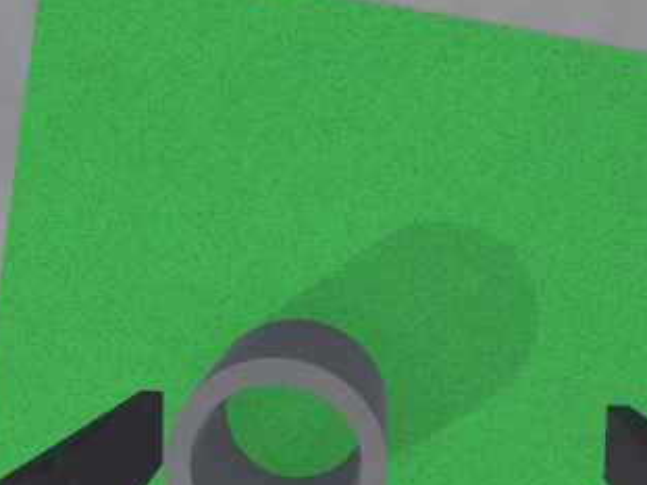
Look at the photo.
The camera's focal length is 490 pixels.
### What's the distance to the spot at pixel (331, 321) from the camera position? Report lengths in cm. Just the number.
26.9

### depth of the spot at pixel (67, 28)
Report lengths in cm. Just the number.
25.7

### How far off is the spot at pixel (575, 234) from whoever took this picture? Report lengths in cm. Just the number.
24.2

